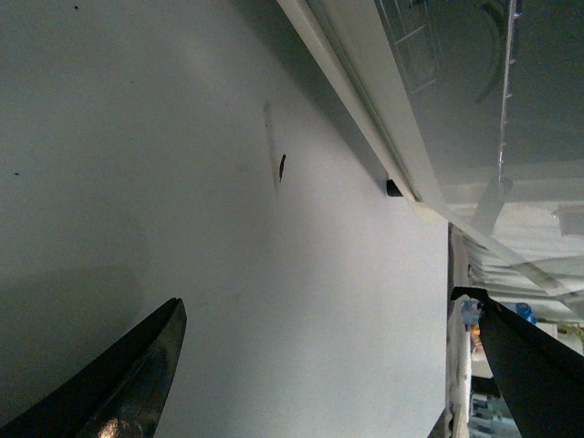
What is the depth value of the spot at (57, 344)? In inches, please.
approximately 3.5 inches
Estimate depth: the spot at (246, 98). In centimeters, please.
approximately 15.8 centimeters
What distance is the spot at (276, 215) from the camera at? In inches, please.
approximately 7.1 inches
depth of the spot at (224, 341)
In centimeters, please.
approximately 14.2 centimeters
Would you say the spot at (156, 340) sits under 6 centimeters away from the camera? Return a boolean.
false
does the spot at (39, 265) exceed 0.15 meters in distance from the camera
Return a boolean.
false
